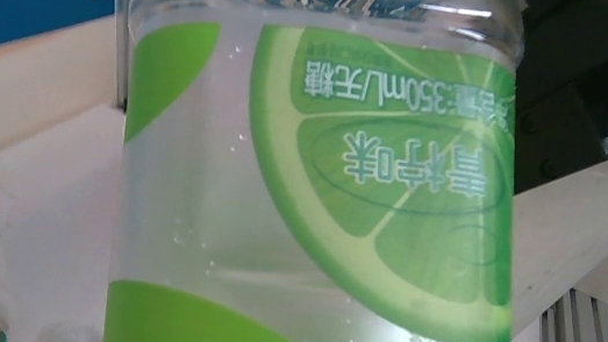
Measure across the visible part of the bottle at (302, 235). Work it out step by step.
Physical span ~ 5.4 cm
Opposite edges: (118, 231), (511, 240)
Apparent span = sqrt((511 - 118)**2 + (240 - 231)**2) = 393 px
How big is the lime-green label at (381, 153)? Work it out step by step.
Physical span ~ 3.6 cm
Opposite edges: (379, 314), (383, 43)
Apparent span = sqrt((383 - 379)**2 + (314 - 43)**2) = 271 px
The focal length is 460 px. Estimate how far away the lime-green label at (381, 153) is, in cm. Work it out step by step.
Distance = focal length * physical span / apparent span = 460 * 3.6 / 271 = 6.1 cm
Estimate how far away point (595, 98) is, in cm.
13.0
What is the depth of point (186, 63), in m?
0.058
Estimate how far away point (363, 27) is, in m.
0.061
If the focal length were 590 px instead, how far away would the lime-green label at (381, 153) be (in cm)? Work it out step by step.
Distance = focal length * physical span / apparent span = 590 * 3.6 / 271 = 7.8 cm
